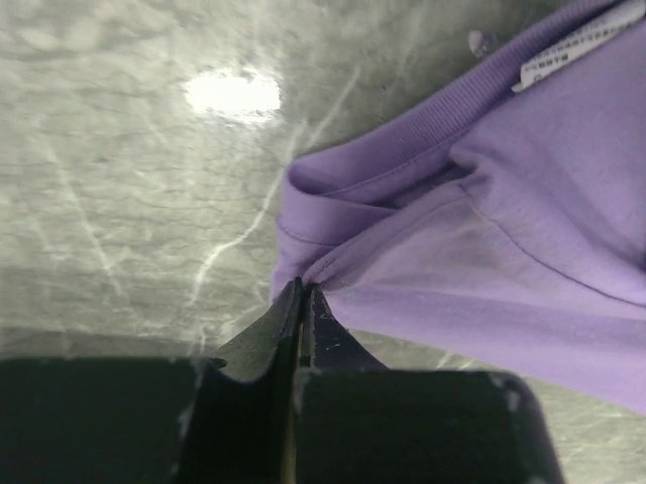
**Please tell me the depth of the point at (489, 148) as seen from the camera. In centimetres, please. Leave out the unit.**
13

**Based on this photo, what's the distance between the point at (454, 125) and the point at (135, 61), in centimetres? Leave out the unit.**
10

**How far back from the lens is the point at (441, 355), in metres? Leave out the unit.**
0.20

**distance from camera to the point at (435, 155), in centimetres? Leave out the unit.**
13

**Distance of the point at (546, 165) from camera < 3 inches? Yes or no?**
No.

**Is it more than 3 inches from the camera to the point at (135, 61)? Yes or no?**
Yes.

